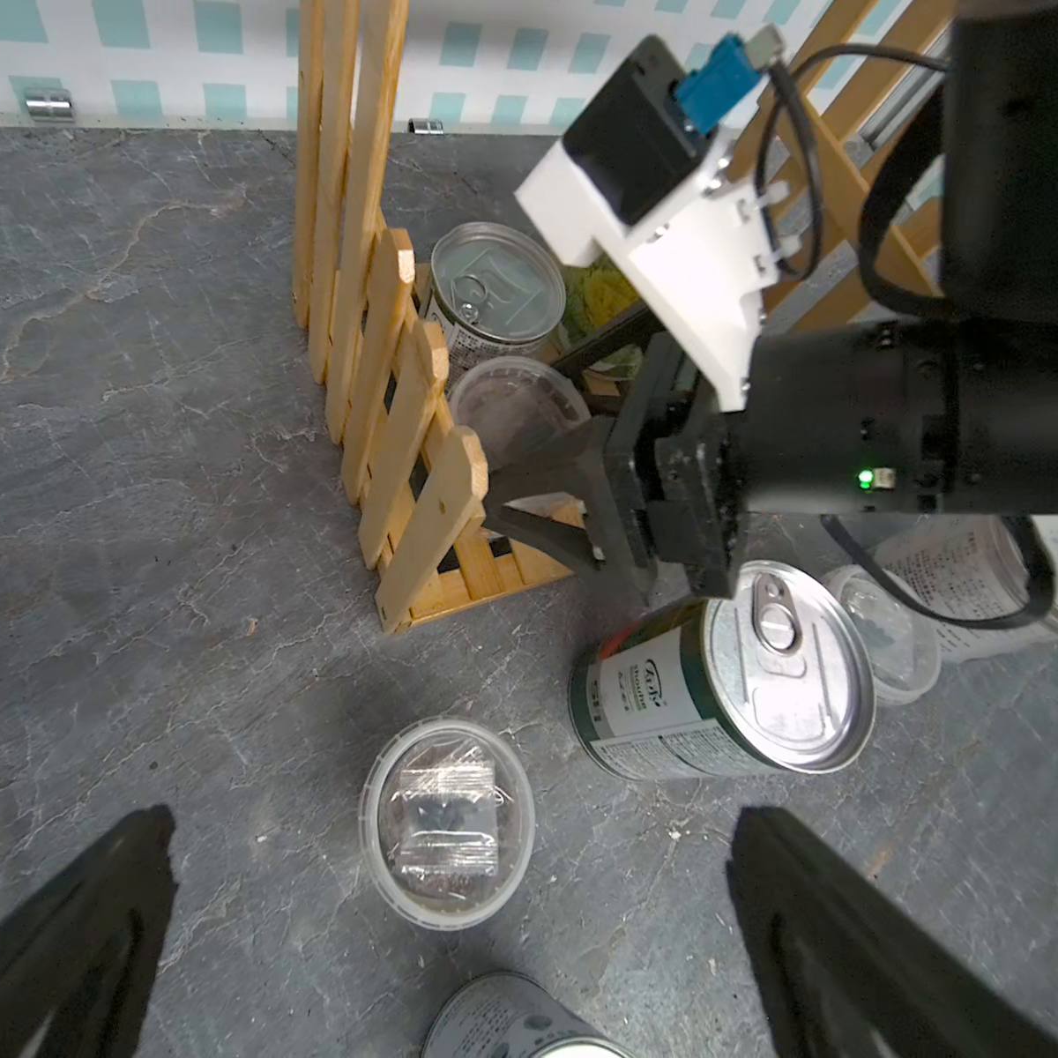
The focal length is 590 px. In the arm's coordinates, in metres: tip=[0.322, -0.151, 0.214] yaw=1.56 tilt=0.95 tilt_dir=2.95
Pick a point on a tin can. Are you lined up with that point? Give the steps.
Tin can: at (728, 689)
Going straight down, the gripper lands at: (342, 834)
Error right in the picture ≈ 0.127 m
Error up in the picture ≈ 0.043 m
Picture right, in the arm's axes = (cos(yaw), sin(yaw)) = (cos(1.56), sin(1.56)) = (0.011, 1.000)
Picture up, in the arm's axes = (-sin(yaw), cos(yaw)) = (-1.000, 0.011)
Move = error right × picture right + error up × picture up = 0.127 × (0.011, 1.000) + 0.043 × (-1.000, 0.011) = (-0.042, 0.127) m
Goal = tip + move = (0.322, -0.151) + (-0.042, 0.127) = (0.280, -0.024) m
Length of the move = √((-0.042)² + 0.127²) = 0.134 m
Lined up (within 0.02 m)? 0.134 ≥ 0.02, so no
